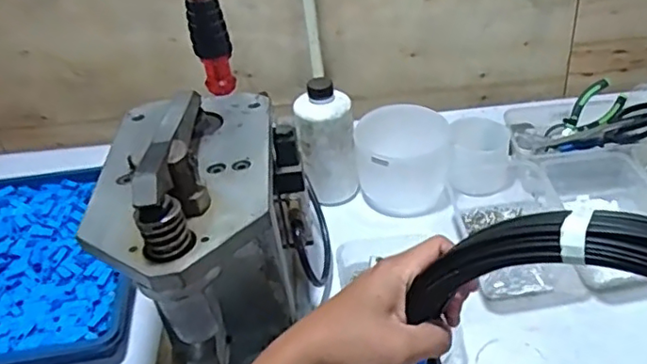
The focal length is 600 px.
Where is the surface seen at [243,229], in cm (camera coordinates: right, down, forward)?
(-5.5, 3.5, 44.5)

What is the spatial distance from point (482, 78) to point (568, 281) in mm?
525

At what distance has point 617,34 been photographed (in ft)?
3.386

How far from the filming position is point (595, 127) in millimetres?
764

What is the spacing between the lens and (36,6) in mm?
979

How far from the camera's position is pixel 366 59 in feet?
3.415

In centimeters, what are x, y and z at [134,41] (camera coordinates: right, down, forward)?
(-28.1, -21.4, 98.3)

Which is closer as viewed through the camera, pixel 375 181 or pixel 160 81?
pixel 375 181

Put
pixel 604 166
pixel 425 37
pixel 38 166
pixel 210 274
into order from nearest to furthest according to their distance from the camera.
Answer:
pixel 210 274
pixel 604 166
pixel 38 166
pixel 425 37

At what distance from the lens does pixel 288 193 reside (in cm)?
62.5

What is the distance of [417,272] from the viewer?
403mm

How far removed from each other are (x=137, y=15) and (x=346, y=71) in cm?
33.2

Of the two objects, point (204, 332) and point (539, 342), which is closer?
point (204, 332)

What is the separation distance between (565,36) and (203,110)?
0.732 metres

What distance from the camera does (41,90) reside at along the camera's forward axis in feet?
3.456

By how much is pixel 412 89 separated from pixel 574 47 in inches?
12.04

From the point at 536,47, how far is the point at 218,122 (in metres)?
0.695

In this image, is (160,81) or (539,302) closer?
(539,302)

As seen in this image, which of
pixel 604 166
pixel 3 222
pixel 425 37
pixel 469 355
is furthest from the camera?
pixel 425 37

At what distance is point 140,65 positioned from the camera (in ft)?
3.315

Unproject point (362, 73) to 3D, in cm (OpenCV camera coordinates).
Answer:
(7.2, -18.8, 105.4)

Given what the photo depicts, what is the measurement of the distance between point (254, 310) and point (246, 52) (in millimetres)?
563

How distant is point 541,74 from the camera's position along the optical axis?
1071 mm
